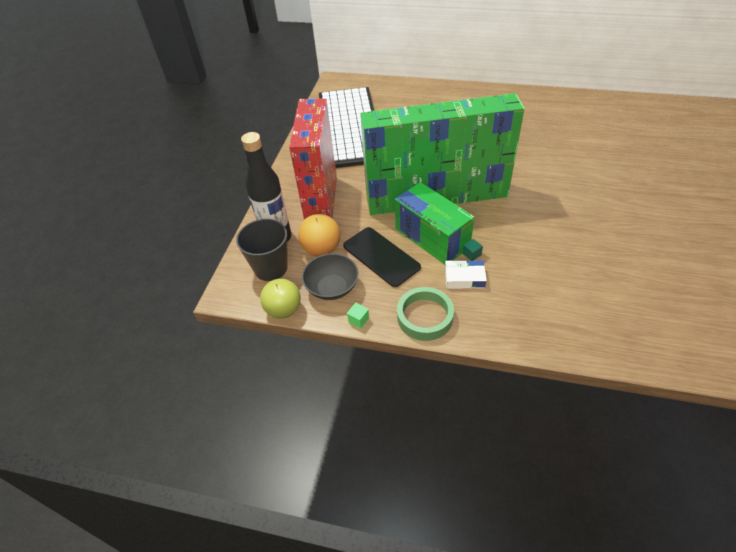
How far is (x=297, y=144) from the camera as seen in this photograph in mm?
929

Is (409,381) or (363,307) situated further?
(409,381)

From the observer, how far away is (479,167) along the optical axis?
102.5 cm

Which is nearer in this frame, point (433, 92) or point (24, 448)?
point (433, 92)

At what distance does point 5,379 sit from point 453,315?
156.7 centimetres

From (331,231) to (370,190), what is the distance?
0.409 ft

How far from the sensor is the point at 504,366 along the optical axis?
0.856 meters

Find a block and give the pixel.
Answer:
(472, 249)

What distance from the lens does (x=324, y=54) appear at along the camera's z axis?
1427 millimetres

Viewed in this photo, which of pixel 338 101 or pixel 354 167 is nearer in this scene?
pixel 354 167

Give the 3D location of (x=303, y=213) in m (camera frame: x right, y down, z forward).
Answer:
(-0.126, -0.123, 1.045)

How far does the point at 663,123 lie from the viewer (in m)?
1.225

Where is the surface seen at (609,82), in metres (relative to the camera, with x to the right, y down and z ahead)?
(0.592, -0.475, 1.312)

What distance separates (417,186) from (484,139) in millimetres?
149

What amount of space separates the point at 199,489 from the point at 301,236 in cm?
87.0

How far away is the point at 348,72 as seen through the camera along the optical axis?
57.19 inches

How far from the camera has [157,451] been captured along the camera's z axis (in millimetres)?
1527

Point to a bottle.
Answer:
[263, 184]

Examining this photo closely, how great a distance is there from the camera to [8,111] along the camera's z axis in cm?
276.8
